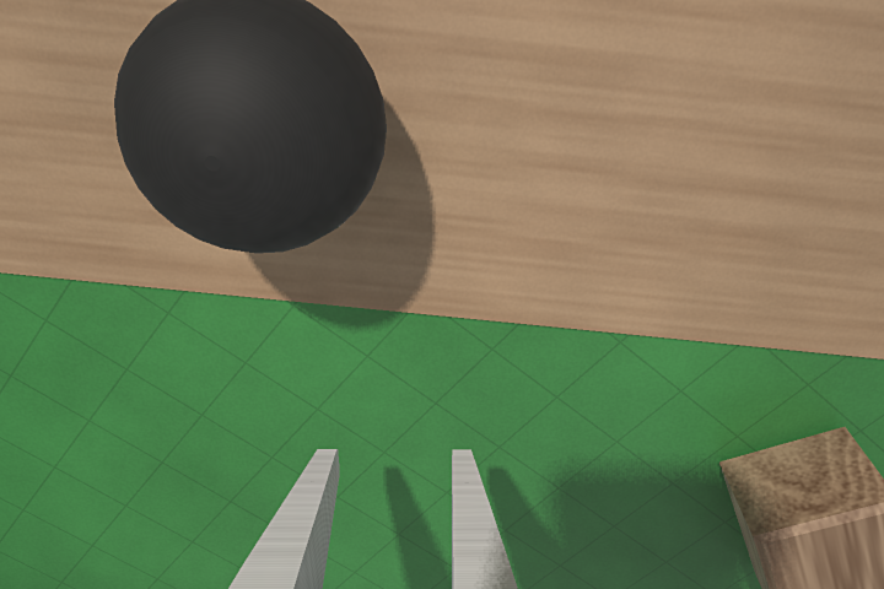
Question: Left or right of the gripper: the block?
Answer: right

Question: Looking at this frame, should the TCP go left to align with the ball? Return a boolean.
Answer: true

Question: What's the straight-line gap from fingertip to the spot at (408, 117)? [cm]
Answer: 6.9 cm

